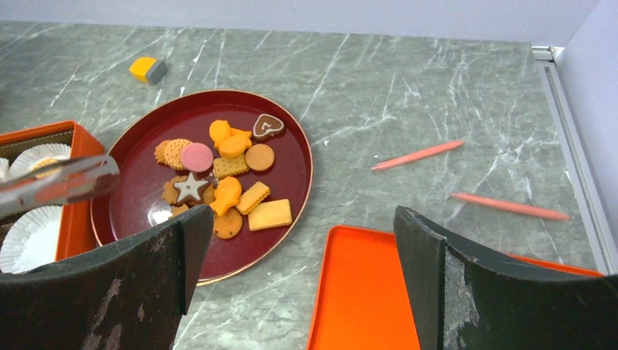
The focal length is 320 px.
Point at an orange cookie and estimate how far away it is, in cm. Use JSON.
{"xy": [260, 153], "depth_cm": 45.4}
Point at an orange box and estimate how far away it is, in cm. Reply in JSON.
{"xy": [67, 133], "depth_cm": 45.3}
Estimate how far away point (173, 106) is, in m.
0.498
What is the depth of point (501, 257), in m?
0.085
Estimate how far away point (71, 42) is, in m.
0.625
